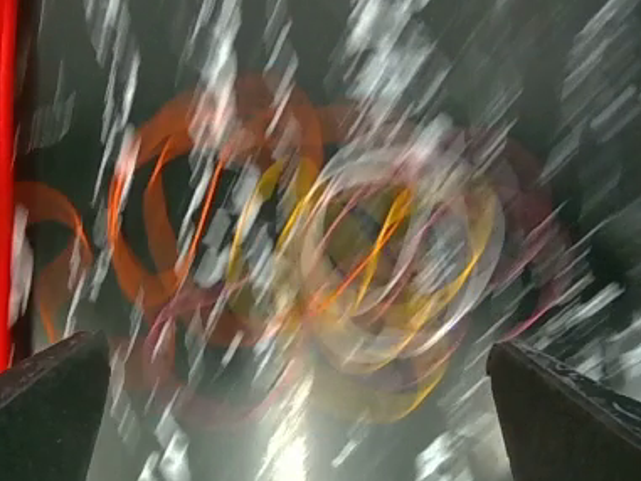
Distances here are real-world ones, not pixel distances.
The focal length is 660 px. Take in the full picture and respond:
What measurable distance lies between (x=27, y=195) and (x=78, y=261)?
0.148 ft

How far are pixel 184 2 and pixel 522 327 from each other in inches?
11.15

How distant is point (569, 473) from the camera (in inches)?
3.92

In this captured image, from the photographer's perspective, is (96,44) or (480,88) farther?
(480,88)

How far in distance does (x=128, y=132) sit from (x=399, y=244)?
171 mm

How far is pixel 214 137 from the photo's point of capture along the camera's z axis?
382mm

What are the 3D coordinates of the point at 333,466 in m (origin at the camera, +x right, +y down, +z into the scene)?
(0.008, 0.132, 0.376)

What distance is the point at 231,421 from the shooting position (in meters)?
0.367

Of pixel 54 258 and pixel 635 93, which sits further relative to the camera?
pixel 635 93

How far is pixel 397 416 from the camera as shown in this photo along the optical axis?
38.7 cm

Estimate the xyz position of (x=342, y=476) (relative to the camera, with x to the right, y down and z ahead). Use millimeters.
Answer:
(13, 138, 376)

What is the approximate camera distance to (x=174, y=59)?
382 mm

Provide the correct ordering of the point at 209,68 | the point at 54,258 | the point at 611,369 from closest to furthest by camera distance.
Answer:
the point at 54,258 → the point at 209,68 → the point at 611,369

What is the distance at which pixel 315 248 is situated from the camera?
0.387 meters

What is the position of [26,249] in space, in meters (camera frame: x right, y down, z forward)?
(-0.161, 0.005, 0.354)

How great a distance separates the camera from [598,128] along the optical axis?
1.427ft

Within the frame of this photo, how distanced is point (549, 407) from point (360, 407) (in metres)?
0.285

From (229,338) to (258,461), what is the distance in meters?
0.072

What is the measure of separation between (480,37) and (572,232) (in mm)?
138

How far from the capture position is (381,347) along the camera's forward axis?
15.32 inches

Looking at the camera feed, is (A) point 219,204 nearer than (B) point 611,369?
Yes

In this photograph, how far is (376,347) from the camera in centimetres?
38.8

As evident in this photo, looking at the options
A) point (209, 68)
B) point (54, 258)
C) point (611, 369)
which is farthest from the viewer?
point (611, 369)
